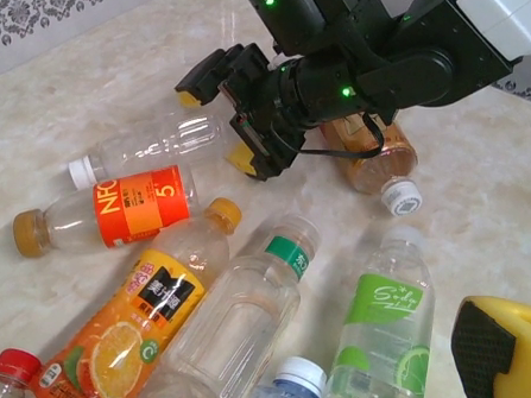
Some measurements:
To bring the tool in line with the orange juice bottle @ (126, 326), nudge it left.
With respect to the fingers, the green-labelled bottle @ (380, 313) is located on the right.
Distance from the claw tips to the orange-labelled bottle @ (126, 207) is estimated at 0.305 m.
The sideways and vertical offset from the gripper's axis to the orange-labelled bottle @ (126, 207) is 0.078 m to the left and 0.145 m down.
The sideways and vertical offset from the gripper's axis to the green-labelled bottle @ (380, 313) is 0.108 m to the right and 0.168 m down.
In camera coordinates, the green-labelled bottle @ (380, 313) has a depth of 0.315 m.
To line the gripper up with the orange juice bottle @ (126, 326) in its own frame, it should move 0.063 m to the left and 0.173 m down.
